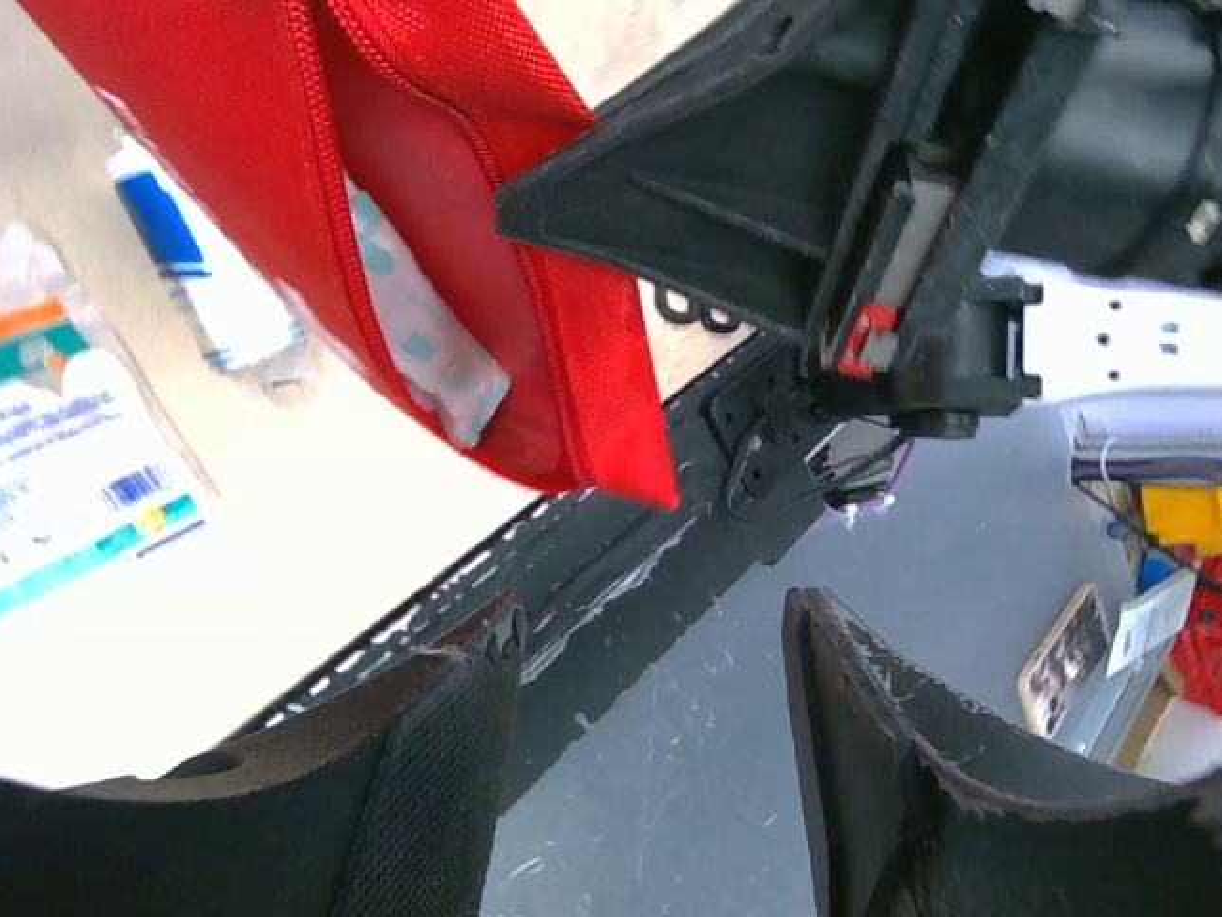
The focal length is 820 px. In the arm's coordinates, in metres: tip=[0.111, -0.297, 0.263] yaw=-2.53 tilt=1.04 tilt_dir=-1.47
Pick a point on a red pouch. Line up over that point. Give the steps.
Red pouch: at (281, 94)
Going straight down, the gripper lands at: (303, 536)
Error right in the image ≈ -0.055 m
Error up in the image ≈ 0.094 m
Image right, in the arm's axes = (cos(yaw), sin(yaw)) = (cos(-2.53), sin(-2.53)) = (-0.819, -0.574)
Image up, in the arm's axes = (-sin(yaw), cos(yaw)) = (0.574, -0.819)
Move = error right · image right + error up · image up = -0.055 · (-0.819, -0.574) + 0.094 · (0.574, -0.819) = (0.099, -0.045) m
Goal = tip + move = (0.111, -0.297) + (0.099, -0.045) = (0.210, -0.342) m
Distance to move = √(0.099² + (-0.045)²) = 0.109 m
Lined up already (within 0.02 m)? 0.109 ≥ 0.02, so no
